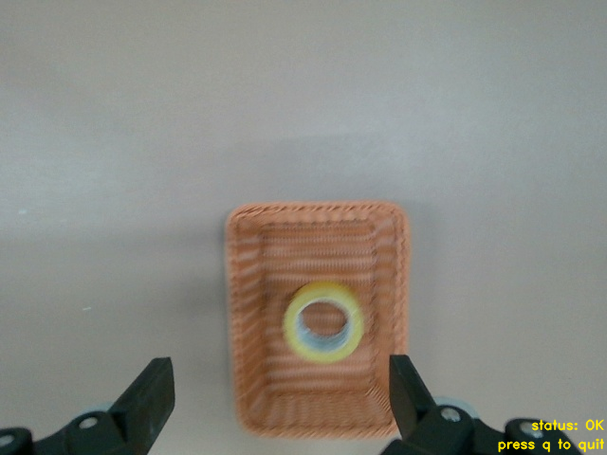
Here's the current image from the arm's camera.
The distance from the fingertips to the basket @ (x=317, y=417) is 0.45 m.
